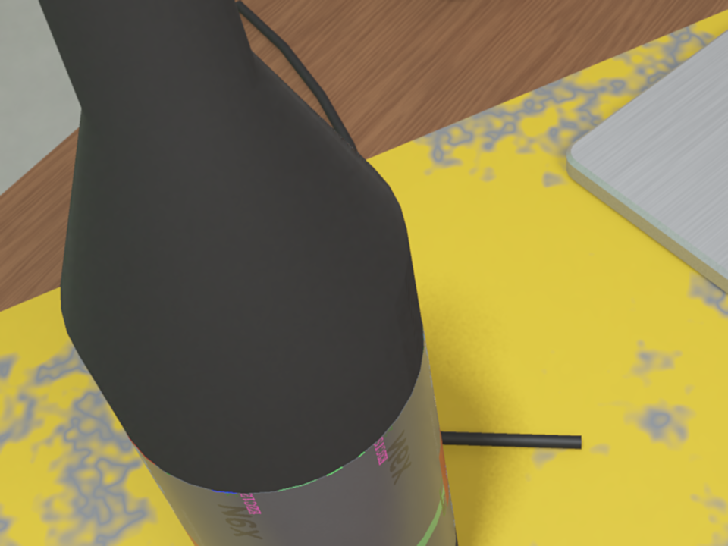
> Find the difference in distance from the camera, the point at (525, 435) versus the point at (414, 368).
154 mm
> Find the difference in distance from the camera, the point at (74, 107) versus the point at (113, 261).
1352 mm
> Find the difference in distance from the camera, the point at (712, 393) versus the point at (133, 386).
193 mm
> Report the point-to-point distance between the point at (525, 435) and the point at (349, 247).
211 mm
